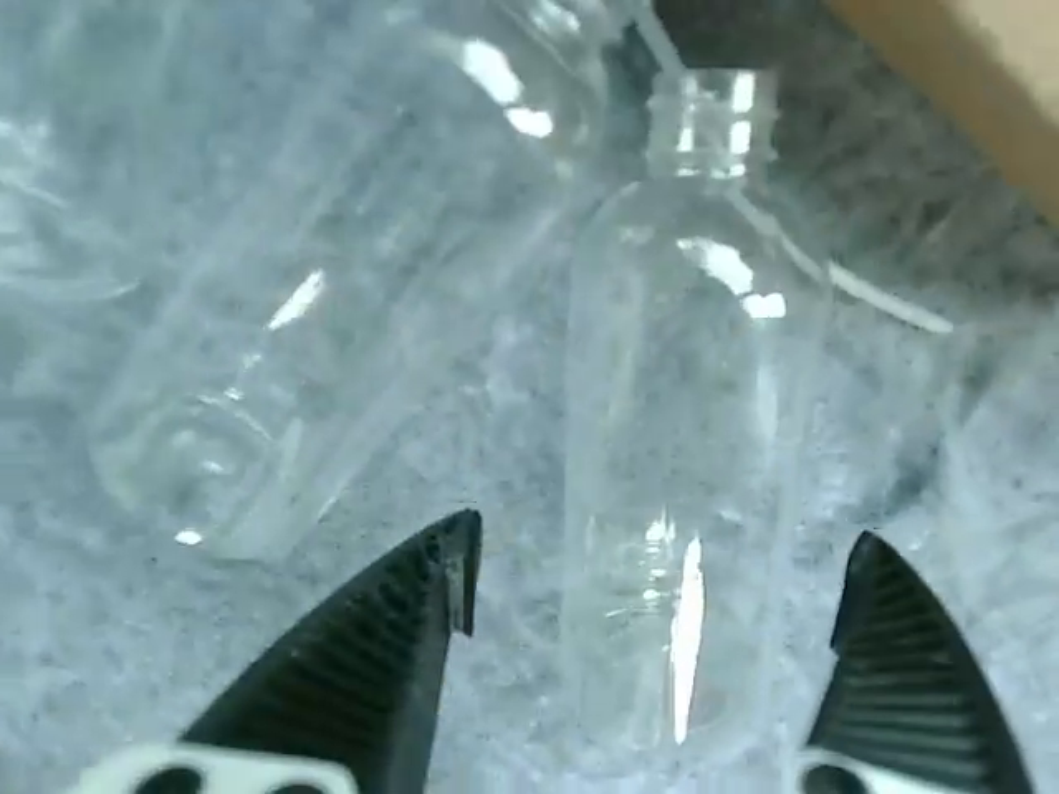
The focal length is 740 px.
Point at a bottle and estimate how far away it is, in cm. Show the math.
Location: (697, 321)
Edge pixels: (568, 403), (804, 420)
Apparent size = sqrt((804 - 568)^2 + (420 - 403)^2) = 237 px
Actual size ≈ 4.7 cm
Distance from the camera = focal length * actual size / apparent size = 740 * 4.7 / 237 = 14.7 cm
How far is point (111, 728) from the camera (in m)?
0.177
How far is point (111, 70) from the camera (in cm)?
12.8
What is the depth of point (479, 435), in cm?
15.0
